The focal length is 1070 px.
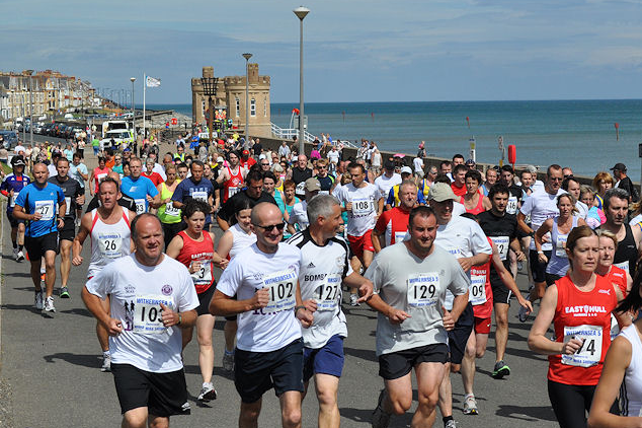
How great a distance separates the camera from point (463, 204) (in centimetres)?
1220

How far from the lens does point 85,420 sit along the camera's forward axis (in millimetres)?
8911

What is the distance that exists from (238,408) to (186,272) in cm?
273

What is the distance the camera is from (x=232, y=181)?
728 inches

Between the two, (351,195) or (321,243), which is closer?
(321,243)

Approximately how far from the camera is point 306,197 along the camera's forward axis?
14001 mm

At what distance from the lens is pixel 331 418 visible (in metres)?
6.91

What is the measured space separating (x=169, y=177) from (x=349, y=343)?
271 inches

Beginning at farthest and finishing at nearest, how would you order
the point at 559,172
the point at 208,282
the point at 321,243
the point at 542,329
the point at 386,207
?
the point at 386,207
the point at 559,172
the point at 208,282
the point at 321,243
the point at 542,329

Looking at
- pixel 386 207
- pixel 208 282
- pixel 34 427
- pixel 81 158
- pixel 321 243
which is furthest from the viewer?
pixel 81 158

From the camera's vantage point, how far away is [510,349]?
12.0m

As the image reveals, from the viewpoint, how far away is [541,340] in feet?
19.8

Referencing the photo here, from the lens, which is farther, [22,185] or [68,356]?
[22,185]

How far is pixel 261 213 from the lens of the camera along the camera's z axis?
6786mm

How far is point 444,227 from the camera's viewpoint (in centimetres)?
907

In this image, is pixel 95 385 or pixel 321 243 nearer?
pixel 321 243

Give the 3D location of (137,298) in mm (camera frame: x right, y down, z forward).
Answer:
(-1137, 523, 6710)

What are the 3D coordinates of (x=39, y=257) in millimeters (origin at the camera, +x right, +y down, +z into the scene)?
(-3698, 565, 14314)

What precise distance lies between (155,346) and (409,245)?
1842mm

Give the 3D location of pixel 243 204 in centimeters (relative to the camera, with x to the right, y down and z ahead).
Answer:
(-73, -9, 1020)

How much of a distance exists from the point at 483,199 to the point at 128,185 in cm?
538

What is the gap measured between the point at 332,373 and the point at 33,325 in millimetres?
7301

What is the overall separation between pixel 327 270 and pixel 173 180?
1123 centimetres
